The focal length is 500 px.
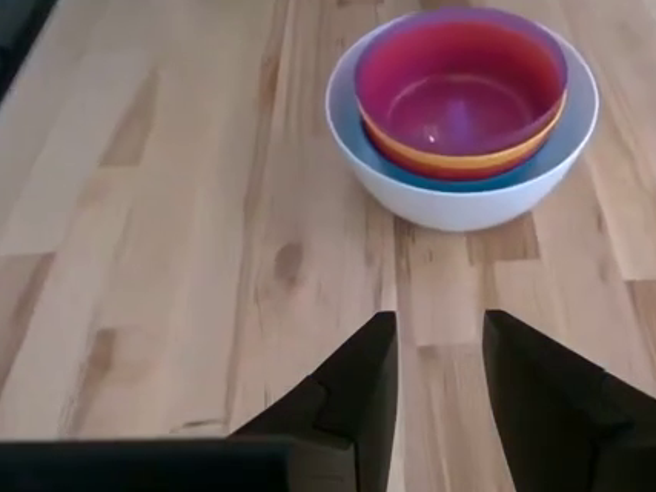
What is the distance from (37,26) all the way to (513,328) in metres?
0.577

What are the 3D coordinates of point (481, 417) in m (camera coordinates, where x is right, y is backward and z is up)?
(0.080, -0.249, -0.089)

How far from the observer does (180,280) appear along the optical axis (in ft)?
1.076

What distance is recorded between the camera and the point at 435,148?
0.254 metres

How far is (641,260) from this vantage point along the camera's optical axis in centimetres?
27.6

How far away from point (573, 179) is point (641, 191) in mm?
44

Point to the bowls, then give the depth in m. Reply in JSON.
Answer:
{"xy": [460, 113], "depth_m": 0.325}

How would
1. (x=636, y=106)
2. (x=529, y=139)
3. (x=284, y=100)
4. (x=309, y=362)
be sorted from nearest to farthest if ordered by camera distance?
(x=529, y=139) → (x=309, y=362) → (x=636, y=106) → (x=284, y=100)

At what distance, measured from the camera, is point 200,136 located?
15.63 inches

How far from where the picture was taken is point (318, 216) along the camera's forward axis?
0.336 meters

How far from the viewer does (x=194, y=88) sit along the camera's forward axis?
43.0 centimetres

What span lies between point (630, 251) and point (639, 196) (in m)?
0.045

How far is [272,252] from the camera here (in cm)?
32.7

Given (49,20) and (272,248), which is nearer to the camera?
(272,248)

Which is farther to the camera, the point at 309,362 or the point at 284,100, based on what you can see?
the point at 284,100

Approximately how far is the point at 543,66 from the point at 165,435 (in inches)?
11.73

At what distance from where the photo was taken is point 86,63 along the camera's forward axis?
473mm

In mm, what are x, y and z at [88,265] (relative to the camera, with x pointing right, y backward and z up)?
(-155, -348, -13)
